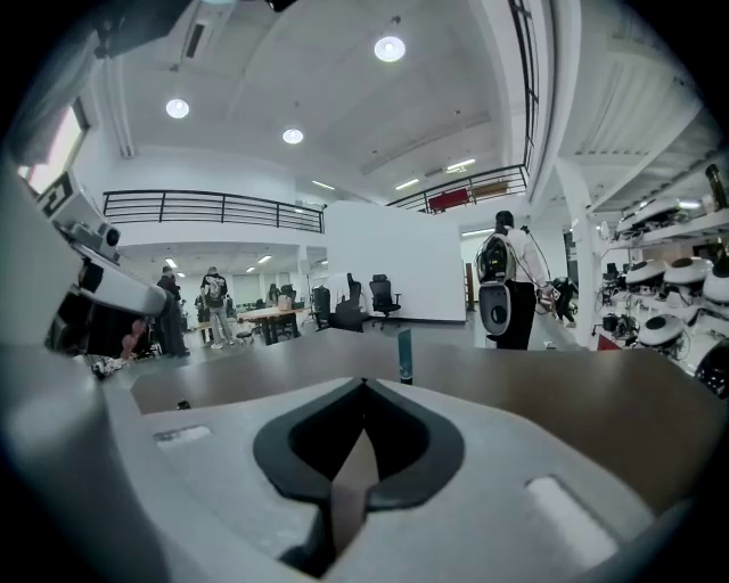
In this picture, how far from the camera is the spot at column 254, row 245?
4087 mm
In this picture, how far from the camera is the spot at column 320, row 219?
5529 mm
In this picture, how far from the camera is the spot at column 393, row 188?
7654 mm
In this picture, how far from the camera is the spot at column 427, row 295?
3503 mm
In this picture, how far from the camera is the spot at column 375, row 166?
6052 mm
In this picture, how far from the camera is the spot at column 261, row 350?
576 mm
